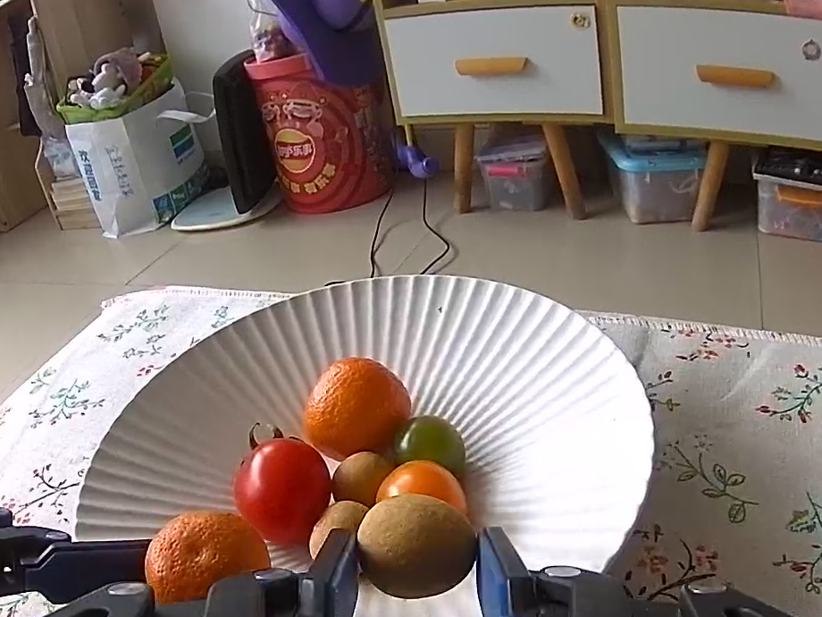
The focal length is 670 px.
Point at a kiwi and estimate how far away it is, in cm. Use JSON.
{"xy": [418, 543], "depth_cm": 12.7}
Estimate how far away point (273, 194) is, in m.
1.364
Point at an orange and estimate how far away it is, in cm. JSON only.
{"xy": [358, 406], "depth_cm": 23.6}
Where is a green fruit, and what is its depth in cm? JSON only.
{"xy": [428, 438], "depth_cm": 23.0}
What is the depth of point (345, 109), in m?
1.195
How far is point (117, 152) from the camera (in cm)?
131.6
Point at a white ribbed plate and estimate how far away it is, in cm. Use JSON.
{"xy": [547, 406], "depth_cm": 24.0}
